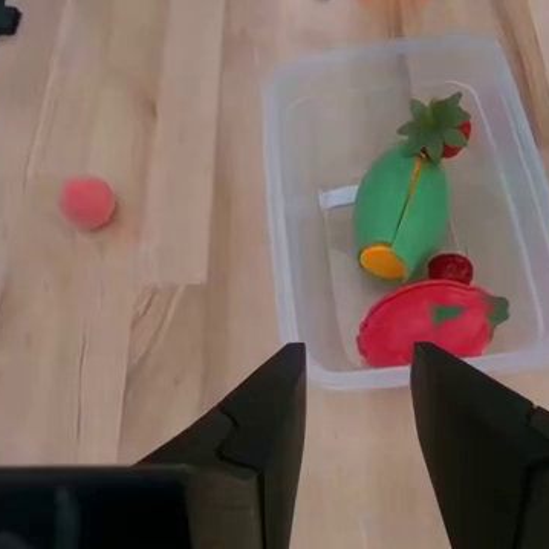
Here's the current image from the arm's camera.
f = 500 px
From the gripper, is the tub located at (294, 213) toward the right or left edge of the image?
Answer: left
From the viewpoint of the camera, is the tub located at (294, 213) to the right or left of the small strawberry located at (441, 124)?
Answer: left
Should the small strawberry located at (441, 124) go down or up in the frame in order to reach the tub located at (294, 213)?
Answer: down
